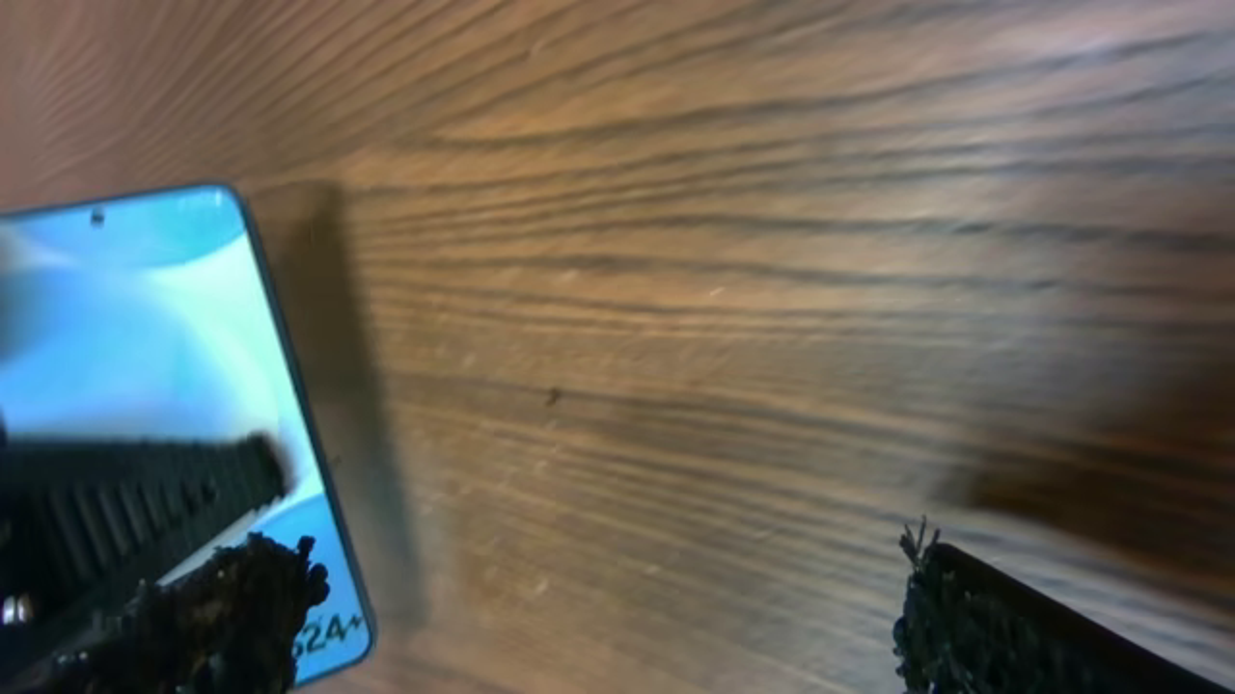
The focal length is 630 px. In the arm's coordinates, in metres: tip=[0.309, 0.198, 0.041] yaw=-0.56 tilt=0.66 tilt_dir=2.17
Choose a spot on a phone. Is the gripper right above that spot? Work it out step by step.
Phone: pixel (147, 357)
Going straight down, the gripper lands at: (750, 469)
Offset right in the image ≈ -0.149 m
Offset up in the image ≈ 0.017 m
Image right, in the arm's axes = (cos(yaw), sin(yaw)) = (cos(-0.56), sin(-0.56)) = (0.847, -0.531)
Image up, in the arm's axes = (-sin(yaw), cos(yaw)) = (0.531, 0.847)
Move = offset right × image right + offset up × image up = -0.149 × (0.847, -0.531) + 0.017 × (0.531, 0.847) = (-0.117, 0.094) m
Goal = tip + move = (0.309, 0.198) + (-0.117, 0.094) = (0.192, 0.292) m
Distance to move = √((-0.117)² + 0.094²) = 0.150 m
Lined up (within 0.02 m)? 0.150 ≥ 0.02, so no
